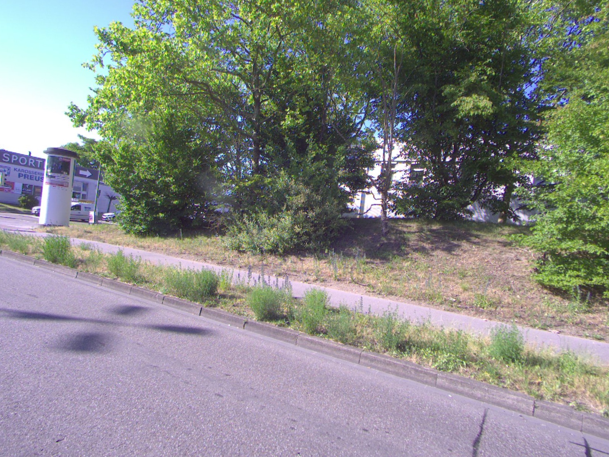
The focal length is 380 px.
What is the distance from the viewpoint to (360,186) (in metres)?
16.1

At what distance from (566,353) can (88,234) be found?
18.2 m

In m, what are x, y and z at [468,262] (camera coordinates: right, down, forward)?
(4.74, 0.95, 10.92)

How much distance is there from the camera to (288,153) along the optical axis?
1385 cm

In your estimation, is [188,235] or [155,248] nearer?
[155,248]

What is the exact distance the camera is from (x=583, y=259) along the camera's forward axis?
917 centimetres

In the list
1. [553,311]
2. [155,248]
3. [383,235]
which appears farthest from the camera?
[155,248]

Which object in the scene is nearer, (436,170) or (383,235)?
(383,235)

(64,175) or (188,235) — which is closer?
(188,235)

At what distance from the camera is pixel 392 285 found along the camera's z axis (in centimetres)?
988

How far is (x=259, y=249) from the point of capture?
1293 centimetres

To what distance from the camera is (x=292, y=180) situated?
14.0 m

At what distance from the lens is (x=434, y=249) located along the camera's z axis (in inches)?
470

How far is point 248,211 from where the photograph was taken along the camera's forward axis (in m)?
13.7

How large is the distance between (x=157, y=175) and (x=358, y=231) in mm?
8746

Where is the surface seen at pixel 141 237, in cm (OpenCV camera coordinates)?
(-697, 39, 1594)

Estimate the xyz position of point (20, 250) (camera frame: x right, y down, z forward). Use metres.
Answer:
(-7.92, 0.59, 10.39)

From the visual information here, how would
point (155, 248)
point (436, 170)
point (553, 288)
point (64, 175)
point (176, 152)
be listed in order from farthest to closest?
point (64, 175), point (176, 152), point (436, 170), point (155, 248), point (553, 288)

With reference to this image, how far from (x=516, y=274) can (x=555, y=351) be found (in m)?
4.99

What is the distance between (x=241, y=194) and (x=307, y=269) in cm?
483

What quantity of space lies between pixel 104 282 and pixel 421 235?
9.74 meters

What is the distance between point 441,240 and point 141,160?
11555mm

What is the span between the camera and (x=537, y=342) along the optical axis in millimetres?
6002
